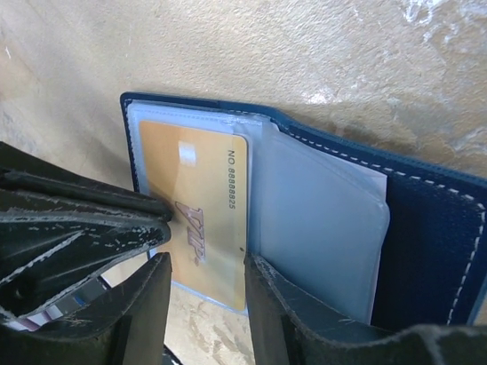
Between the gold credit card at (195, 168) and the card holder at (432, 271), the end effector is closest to the gold credit card.
